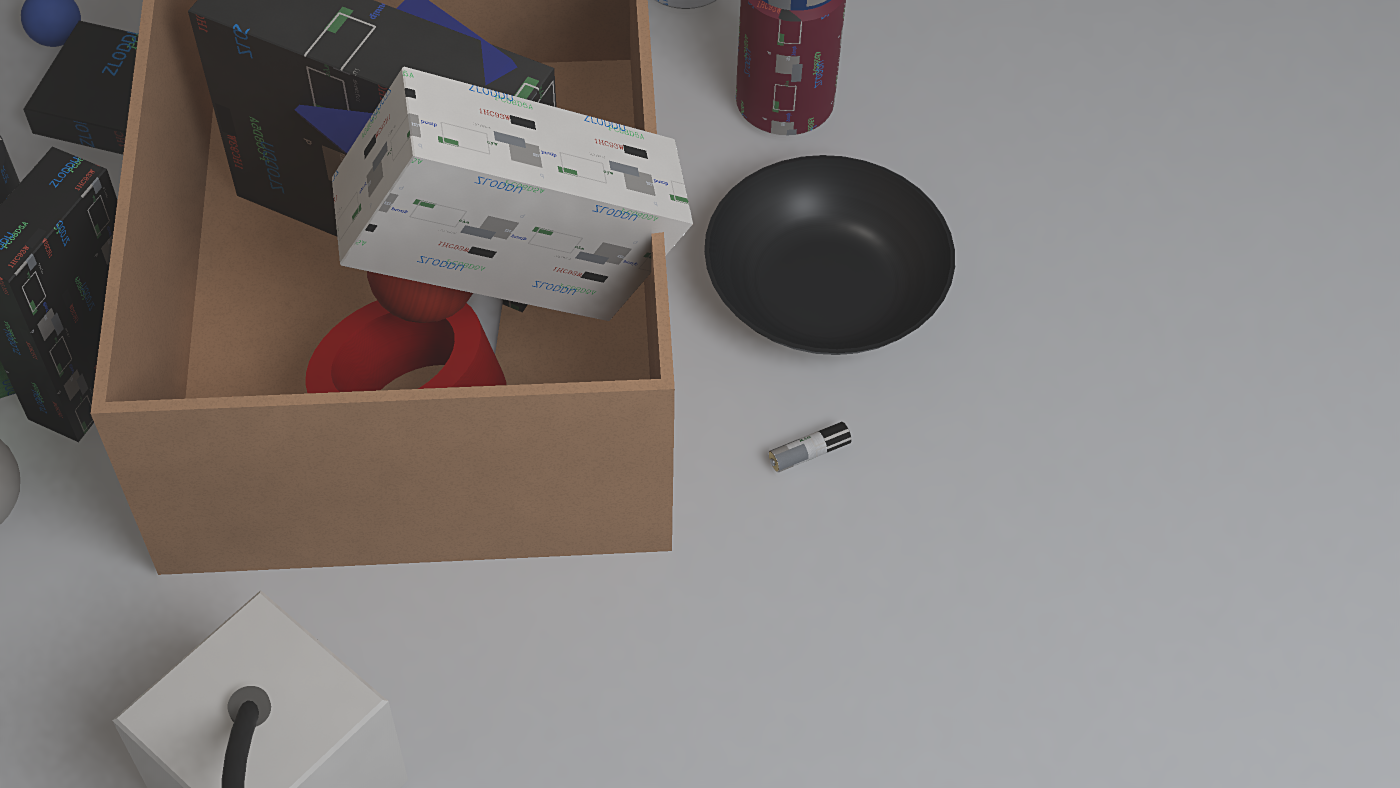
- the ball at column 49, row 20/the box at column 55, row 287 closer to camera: the box
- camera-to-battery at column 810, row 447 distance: 121 centimeters
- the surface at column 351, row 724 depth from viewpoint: 101 centimeters
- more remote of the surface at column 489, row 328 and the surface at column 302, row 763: the surface at column 489, row 328
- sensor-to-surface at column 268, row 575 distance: 117 centimeters
